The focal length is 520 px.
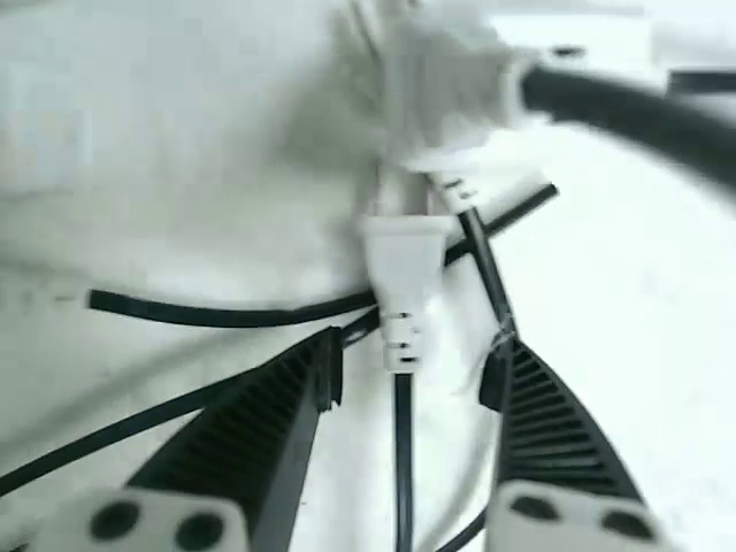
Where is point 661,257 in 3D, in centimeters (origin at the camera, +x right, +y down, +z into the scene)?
(7.7, -0.5, 14.2)

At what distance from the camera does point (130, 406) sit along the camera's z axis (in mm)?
151

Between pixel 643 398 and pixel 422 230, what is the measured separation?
0.288 feet

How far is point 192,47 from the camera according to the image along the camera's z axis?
0.404 feet

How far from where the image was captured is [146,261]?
0.453 feet

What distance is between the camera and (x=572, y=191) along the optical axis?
0.447 feet

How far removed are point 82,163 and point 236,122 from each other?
0.132ft

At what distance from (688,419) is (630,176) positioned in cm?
7.8

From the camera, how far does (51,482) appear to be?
0.159 meters

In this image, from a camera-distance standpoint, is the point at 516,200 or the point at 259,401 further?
the point at 516,200

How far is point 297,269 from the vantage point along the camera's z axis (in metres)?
0.140

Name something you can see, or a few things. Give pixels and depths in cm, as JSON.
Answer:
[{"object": "bench", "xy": [174, 151], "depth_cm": 13.0}]

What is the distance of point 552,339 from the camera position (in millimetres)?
149

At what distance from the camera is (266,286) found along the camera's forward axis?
141 millimetres

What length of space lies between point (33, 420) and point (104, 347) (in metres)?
0.034

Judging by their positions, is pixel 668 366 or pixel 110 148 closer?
pixel 110 148

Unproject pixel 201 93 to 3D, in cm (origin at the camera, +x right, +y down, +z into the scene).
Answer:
(-4.3, -4.4, 12.6)

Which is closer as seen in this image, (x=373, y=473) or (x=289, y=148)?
(x=289, y=148)
